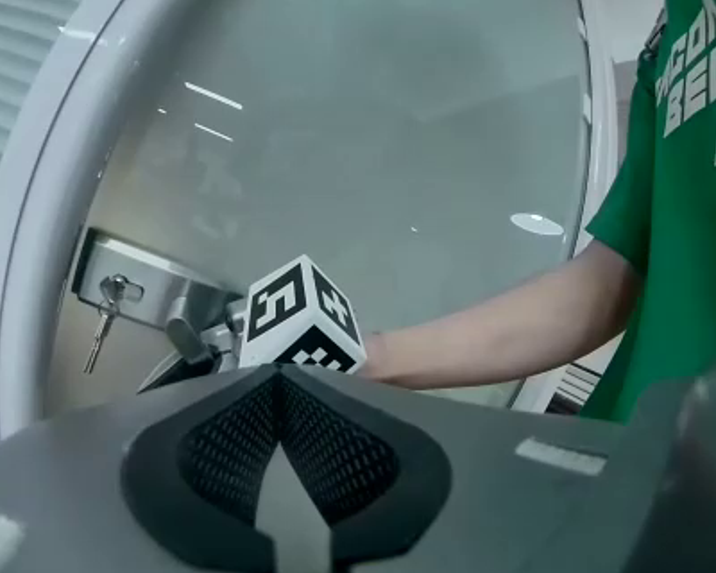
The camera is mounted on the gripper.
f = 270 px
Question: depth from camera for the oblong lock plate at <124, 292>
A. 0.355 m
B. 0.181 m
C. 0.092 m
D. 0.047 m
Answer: B.

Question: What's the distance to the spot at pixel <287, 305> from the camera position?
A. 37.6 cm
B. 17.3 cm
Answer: B.

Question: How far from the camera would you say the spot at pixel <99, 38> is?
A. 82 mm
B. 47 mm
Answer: A.

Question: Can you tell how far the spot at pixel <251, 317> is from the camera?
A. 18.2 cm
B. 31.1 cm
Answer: A.

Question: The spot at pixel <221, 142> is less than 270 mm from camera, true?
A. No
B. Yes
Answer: B.

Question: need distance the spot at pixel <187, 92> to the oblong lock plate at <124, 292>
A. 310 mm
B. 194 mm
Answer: B.

